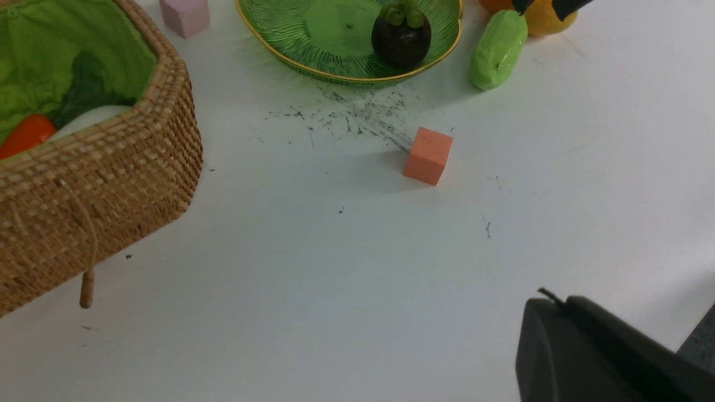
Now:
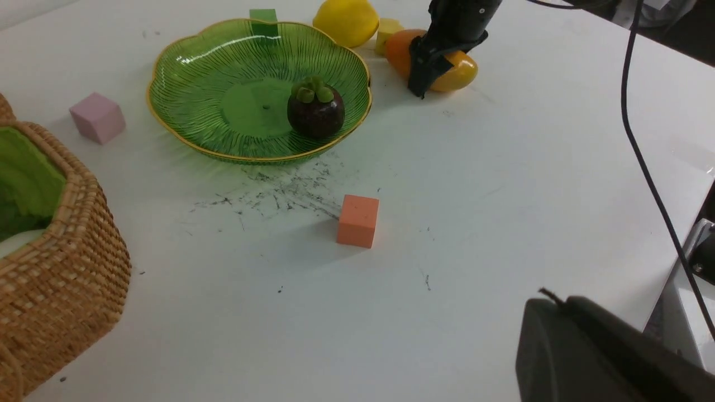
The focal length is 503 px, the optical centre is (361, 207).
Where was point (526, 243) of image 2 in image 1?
[597, 208]
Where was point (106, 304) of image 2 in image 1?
[178, 191]
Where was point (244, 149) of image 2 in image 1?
[323, 66]
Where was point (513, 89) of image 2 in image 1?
[611, 47]
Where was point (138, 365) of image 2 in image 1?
[199, 256]
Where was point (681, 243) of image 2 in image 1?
out of view
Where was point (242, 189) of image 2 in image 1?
[316, 106]
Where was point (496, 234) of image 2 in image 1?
[567, 194]
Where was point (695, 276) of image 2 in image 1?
out of view
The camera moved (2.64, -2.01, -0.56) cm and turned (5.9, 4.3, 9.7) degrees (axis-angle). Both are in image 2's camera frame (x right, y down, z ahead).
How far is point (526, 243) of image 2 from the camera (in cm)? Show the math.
In image 1: (597, 208)
Lens distortion: small
With the camera's turn undone = (597, 208) rotated by (-5.9, -4.3, -9.7) degrees = (554, 223)
Parallax in x = 554 − 526 = 28 px
Pixels from centre = 554 − 361 = 193 px
Depth = (focal length × move right − pixels from centre × move ahead) / parallax = (503 × 2.64 − 193 × (-0.56)) / 28 = (1327.92 − (-108.08)) / 28 = 1436 / 28 = 51.3 cm
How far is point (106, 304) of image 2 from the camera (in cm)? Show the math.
In image 1: (178, 191)
Lens distortion: small
With the camera's turn undone = (178, 191) rotated by (-5.9, -4.3, -9.7) degrees = (137, 278)
Parallax in x = 137 − 106 = 31 px
Pixels from centre = 137 − 361 = -224 px
Depth = (focal length × move right − pixels from centre × move ahead) / parallax = (503 × 2.64 − (-224) × (-0.56)) / 31 = (1327.92 − 125.44) / 31 = 1202.48 / 31 = 38.8 cm
